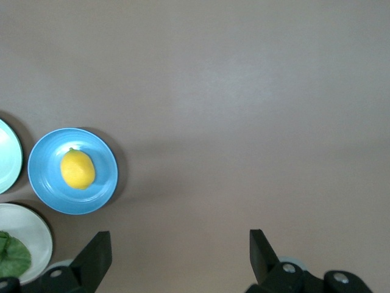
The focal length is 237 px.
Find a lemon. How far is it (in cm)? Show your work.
Pixel: (76, 169)
Endpoints: (63, 156), (91, 183)
Apparent size = √((91 - 63)² + (183 - 156)²) = 39 px
Physical size ≈ 7.9 cm
Depth = focal length · physical size / apparent size = 237 · 7.9 / 39 = 48.0 cm
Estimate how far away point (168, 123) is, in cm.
53.2
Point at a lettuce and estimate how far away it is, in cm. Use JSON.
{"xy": [12, 257], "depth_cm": 55.4}
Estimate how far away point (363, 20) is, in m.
0.502
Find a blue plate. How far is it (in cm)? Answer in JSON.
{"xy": [45, 183], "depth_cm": 53.8}
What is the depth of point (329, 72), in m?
0.517
